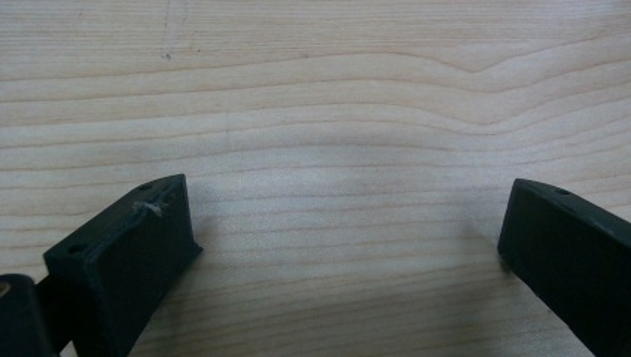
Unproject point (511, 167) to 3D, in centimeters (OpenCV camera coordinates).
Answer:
(6.6, -0.4, 10.9)

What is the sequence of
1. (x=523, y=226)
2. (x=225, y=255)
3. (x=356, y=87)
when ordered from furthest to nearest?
(x=356, y=87) > (x=225, y=255) > (x=523, y=226)

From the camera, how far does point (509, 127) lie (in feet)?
0.378

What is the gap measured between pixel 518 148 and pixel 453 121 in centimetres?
2.4

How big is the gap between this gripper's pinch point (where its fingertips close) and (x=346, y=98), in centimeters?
3.8

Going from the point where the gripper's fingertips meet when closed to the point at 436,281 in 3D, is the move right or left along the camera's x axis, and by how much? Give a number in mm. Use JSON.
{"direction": "right", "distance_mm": 25}

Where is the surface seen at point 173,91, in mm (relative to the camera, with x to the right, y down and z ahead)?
(-54, -33, 122)

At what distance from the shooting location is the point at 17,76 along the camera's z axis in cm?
12.5

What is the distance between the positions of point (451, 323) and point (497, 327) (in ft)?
0.041

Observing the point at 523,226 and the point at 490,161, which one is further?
the point at 490,161

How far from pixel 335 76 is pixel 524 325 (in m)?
0.101

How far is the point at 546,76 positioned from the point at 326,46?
8.7 centimetres

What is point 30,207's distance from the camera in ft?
0.336

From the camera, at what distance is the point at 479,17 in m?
0.140

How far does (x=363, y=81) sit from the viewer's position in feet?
0.408

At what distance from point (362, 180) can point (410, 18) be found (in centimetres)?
8.1

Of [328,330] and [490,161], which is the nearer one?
[328,330]

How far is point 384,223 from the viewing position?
10.0 cm

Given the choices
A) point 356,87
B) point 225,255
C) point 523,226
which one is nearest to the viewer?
point 523,226

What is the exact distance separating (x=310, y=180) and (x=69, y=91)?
9.9 centimetres

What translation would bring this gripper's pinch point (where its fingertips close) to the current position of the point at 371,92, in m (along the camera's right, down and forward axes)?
(0.011, -0.040, 0.008)

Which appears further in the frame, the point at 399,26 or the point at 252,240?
the point at 399,26

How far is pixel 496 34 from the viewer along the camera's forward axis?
0.443ft

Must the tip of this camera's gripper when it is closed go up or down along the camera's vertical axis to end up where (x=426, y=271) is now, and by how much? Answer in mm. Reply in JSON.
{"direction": "down", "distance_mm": 20}

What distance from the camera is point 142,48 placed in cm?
13.1

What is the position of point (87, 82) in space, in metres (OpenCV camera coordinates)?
(-0.088, -0.037, 0.123)

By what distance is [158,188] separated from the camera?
75 mm
